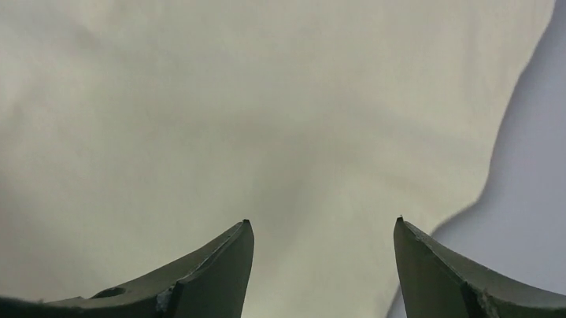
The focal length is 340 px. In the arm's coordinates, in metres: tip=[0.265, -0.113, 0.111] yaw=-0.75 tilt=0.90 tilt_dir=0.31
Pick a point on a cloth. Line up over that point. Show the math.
Cloth: pixel (299, 116)
Spot straight below the gripper: (246, 196)
Error right in the image ≈ 0.042 m
Error up in the image ≈ 0.057 m
Image right, in the arm's axes = (cos(yaw), sin(yaw)) = (cos(-0.75), sin(-0.75)) = (0.732, -0.682)
Image up, in the arm's axes = (-sin(yaw), cos(yaw)) = (0.682, 0.732)
Move = error right · image right + error up · image up = 0.042 · (0.732, -0.682) + 0.057 · (0.682, 0.732) = (0.070, 0.013) m
Goal = tip + move = (0.265, -0.113) + (0.070, 0.013) = (0.335, -0.100) m
Length of the move = √(0.070² + 0.013²) = 0.071 m
Lined up already (within 0.02 m)? 0.071 ≥ 0.02, so no
